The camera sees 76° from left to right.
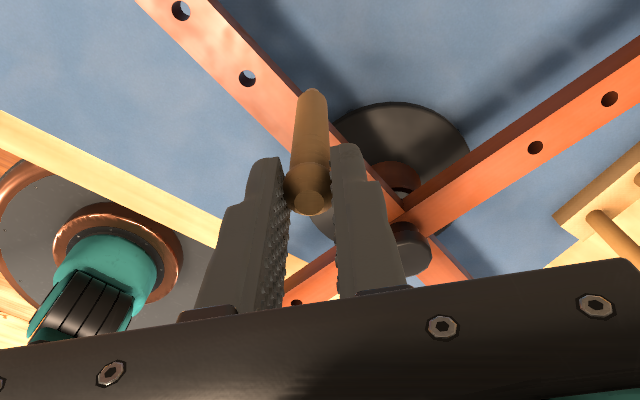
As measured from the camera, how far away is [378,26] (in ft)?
1.001

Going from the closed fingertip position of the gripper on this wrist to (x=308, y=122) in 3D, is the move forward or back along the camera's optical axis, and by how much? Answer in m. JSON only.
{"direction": "forward", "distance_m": 0.022}

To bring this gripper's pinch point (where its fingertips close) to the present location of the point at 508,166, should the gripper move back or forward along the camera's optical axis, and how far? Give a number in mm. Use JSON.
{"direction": "forward", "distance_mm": 130}

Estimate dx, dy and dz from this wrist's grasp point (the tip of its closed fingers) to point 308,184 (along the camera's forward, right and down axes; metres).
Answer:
(-0.018, 0.000, 0.005)

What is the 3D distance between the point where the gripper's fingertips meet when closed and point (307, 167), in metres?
0.015

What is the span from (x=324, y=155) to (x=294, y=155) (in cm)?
1.1

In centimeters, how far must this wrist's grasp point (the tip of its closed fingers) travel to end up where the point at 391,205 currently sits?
15.7

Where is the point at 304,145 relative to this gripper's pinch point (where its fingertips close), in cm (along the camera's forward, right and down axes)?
(0.4, -0.2, -1.1)

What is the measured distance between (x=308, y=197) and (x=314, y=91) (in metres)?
0.093

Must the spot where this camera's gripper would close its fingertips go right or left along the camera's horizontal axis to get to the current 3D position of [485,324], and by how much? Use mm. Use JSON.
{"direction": "right", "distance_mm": 27}

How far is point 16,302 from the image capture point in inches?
63.85

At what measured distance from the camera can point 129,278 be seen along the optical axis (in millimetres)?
807

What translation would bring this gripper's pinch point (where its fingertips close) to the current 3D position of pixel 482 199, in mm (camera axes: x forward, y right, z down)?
(144, 121, 9)

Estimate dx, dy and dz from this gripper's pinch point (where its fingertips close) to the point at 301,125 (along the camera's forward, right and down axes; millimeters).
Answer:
(22, -4, -22)

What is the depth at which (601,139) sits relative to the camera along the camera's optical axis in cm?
35.7

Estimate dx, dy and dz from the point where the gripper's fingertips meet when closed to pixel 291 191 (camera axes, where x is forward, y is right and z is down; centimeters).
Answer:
(-1.6, -0.6, 0.7)

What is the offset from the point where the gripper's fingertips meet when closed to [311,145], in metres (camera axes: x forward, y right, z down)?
(0.003, 0.001, -0.011)

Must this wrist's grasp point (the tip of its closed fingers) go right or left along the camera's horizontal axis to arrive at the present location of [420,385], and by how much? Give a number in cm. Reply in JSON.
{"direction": "right", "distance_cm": 1.6}

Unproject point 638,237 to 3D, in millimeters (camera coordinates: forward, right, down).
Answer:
(432, 336, 40)
